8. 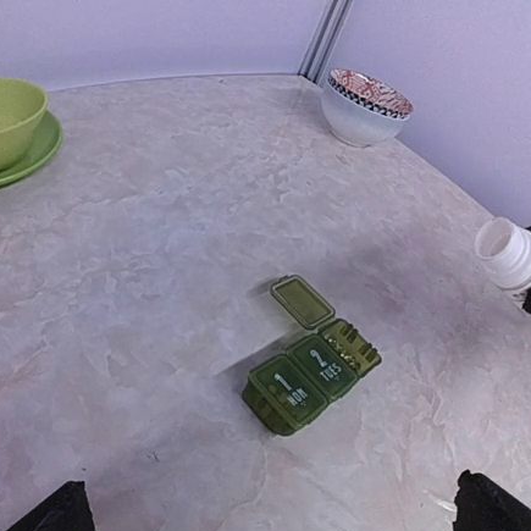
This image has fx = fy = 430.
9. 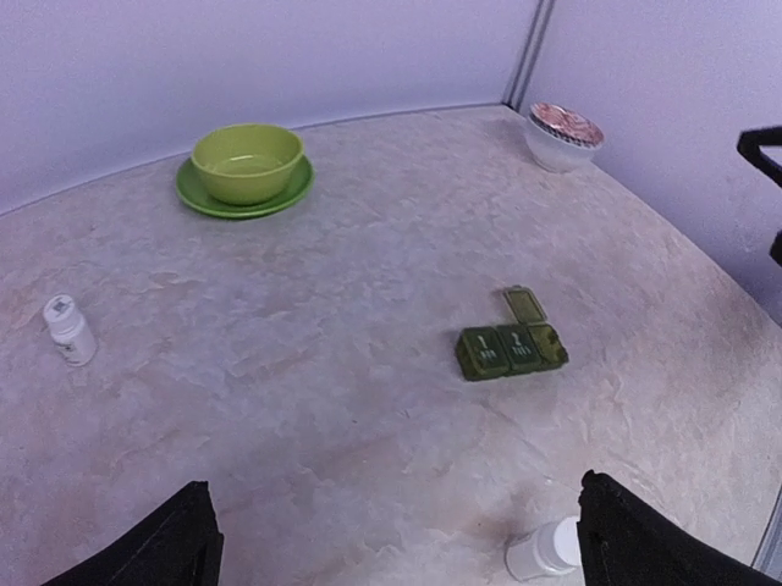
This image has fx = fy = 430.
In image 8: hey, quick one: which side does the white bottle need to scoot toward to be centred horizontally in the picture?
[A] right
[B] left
B
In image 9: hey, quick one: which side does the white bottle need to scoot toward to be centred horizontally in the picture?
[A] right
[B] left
A
